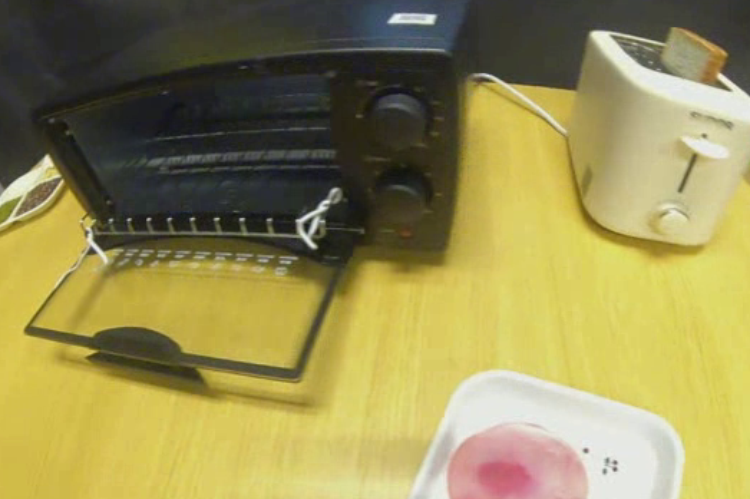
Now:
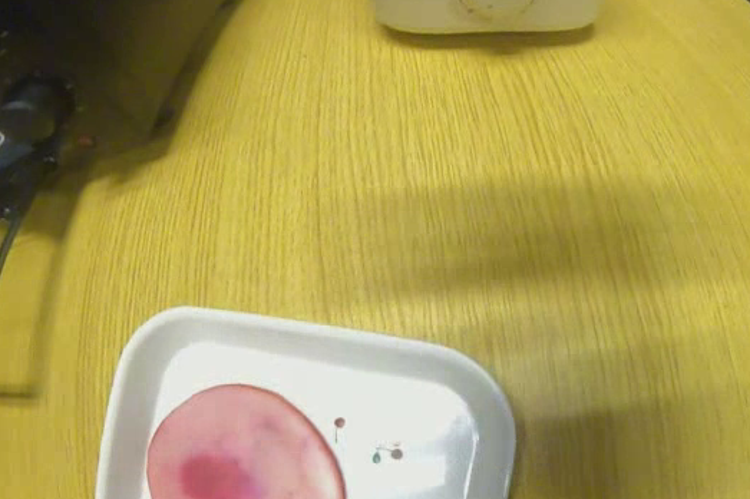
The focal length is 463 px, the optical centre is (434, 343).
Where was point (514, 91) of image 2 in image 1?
[662, 282]
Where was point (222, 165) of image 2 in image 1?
[493, 289]
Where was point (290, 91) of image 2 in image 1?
[531, 248]
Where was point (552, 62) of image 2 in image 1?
[681, 266]
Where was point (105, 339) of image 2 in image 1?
[405, 381]
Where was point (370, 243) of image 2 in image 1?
[596, 361]
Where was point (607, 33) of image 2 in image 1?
[710, 247]
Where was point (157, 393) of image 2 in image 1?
[460, 423]
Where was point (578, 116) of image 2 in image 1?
[695, 306]
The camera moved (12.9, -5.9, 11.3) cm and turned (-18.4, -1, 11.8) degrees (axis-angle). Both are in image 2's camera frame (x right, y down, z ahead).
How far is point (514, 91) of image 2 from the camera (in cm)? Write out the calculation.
Match in image 1: (662, 282)
Lens distortion: too large to triangulate
Depth by eye: about 18.8 cm
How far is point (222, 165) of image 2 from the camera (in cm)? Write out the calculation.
Match in image 1: (493, 289)
Lens distortion: too large to triangulate
Depth by eye: about 18.9 cm
